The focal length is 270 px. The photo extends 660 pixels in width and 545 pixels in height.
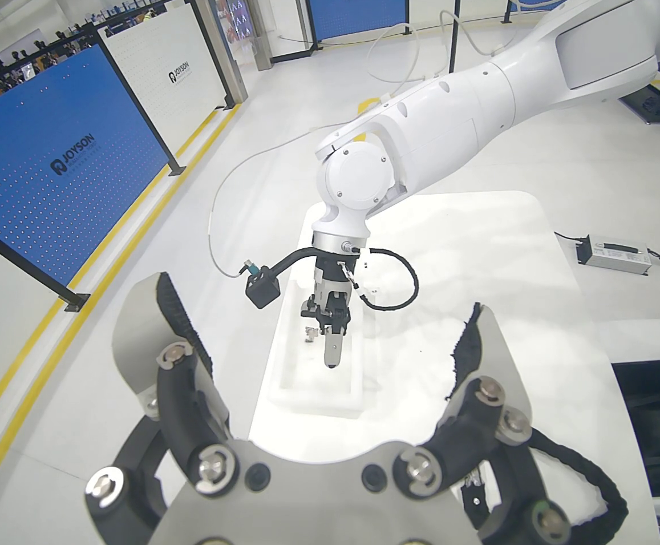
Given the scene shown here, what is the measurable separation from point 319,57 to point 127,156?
11.432 feet

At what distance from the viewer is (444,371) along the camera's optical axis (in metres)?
0.471

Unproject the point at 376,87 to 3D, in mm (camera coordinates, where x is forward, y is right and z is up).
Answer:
(2942, 491, 1962)

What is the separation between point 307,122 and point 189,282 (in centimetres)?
200.6

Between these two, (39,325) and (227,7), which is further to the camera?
(227,7)

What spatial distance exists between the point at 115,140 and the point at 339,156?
2.467 meters

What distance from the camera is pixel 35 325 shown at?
1568 mm

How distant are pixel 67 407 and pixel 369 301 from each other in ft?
5.363

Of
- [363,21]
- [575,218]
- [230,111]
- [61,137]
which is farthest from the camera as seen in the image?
[363,21]

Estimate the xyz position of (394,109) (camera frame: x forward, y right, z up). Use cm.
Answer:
(30.9, 7.2, 18.1)

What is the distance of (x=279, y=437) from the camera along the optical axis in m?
0.438

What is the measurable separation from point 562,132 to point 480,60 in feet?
5.468

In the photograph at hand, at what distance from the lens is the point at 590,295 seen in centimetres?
114.9

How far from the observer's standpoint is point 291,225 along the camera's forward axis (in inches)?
68.76

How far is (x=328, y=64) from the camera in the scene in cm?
382.4

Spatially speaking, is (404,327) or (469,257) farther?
(469,257)

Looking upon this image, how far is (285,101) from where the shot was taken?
3.221 m

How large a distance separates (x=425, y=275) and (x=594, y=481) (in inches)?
16.24

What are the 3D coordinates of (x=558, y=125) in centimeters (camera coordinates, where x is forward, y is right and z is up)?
(199.4, 168.5, 108.5)

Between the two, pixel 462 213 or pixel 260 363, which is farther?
pixel 260 363

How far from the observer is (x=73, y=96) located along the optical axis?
1.631m

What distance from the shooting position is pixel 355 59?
373.4 centimetres

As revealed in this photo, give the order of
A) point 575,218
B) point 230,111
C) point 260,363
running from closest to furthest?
point 260,363
point 575,218
point 230,111
